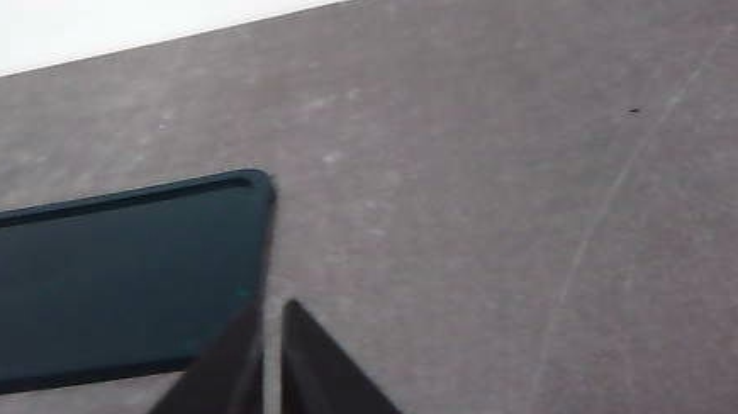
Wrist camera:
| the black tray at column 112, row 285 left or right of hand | Left |
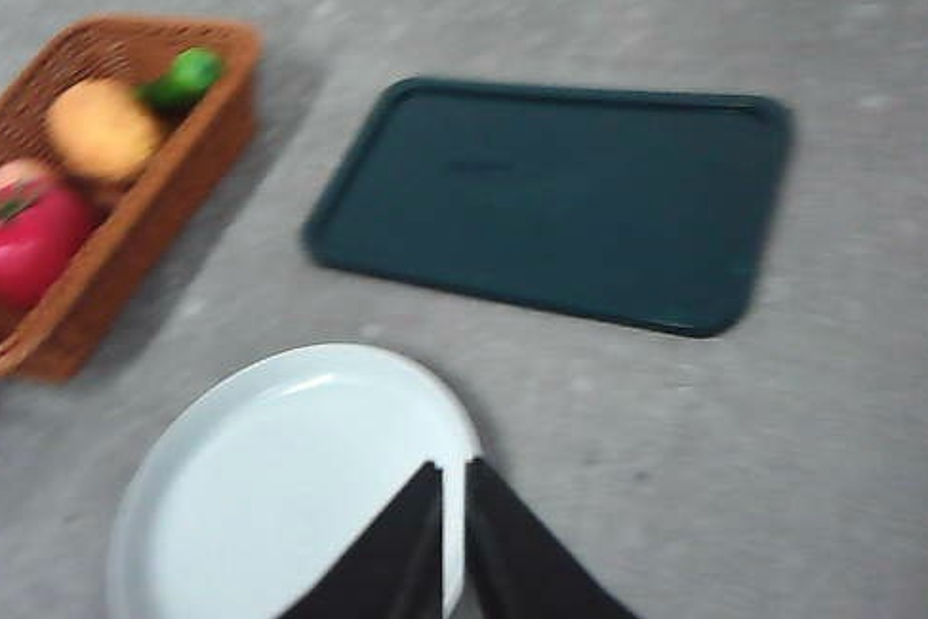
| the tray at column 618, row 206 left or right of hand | Right |
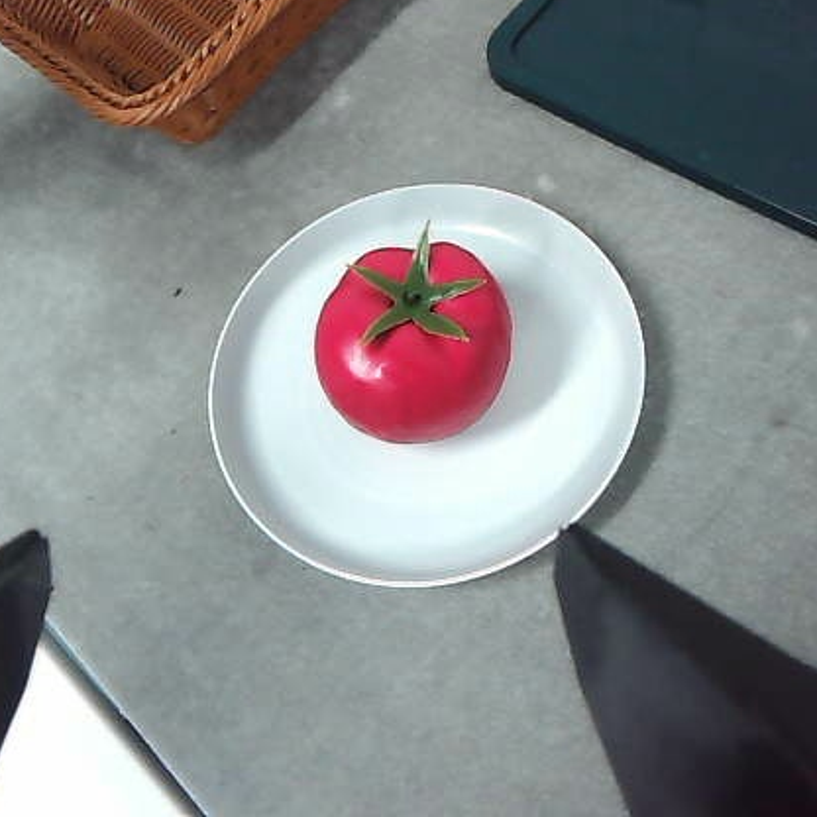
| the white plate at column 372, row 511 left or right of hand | Right |
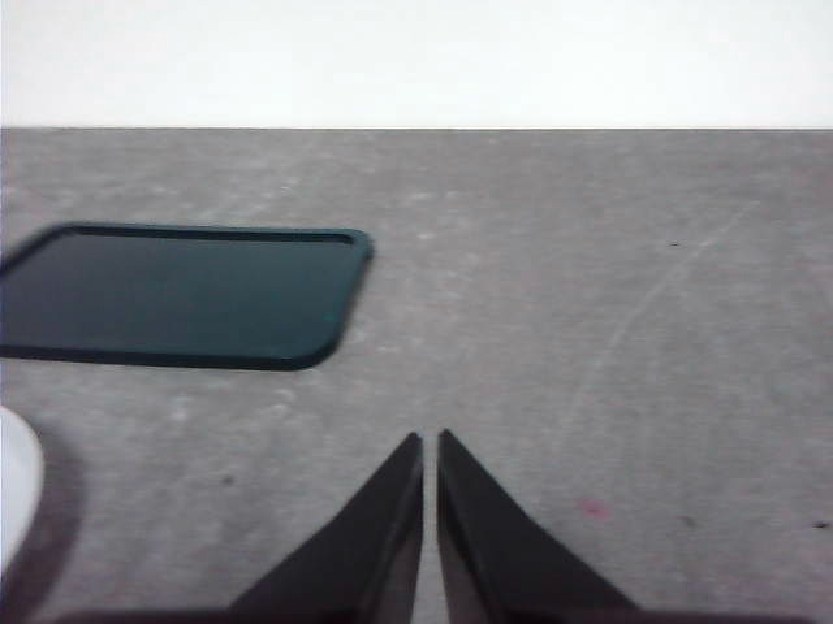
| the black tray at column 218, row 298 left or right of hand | Left |
